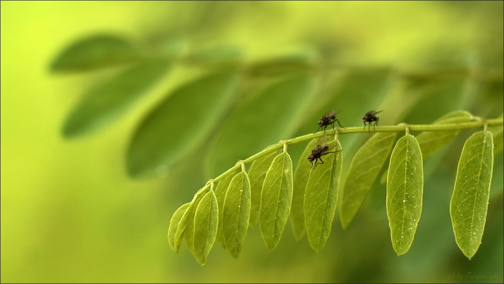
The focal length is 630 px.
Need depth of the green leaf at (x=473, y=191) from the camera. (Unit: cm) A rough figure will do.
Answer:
About 12 centimeters
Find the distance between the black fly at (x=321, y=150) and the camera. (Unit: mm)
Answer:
About 121 millimeters
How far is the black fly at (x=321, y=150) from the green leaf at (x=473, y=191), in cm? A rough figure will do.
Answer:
About 3 centimeters
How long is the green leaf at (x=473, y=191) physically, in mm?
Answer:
About 24 millimeters
